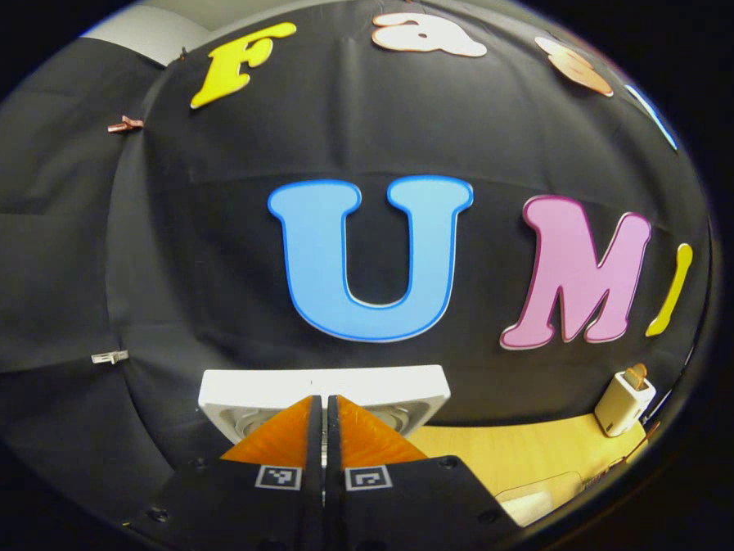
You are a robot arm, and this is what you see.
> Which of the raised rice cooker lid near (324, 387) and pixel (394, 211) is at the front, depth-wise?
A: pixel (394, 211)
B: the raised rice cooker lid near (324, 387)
B: the raised rice cooker lid near (324, 387)
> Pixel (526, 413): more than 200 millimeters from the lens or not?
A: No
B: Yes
B: Yes
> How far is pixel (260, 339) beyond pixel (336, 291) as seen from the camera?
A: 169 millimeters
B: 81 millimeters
B: 81 millimeters
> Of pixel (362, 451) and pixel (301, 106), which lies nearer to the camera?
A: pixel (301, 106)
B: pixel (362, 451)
B: pixel (362, 451)
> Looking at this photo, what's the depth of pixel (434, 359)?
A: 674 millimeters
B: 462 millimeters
B: 462 millimeters
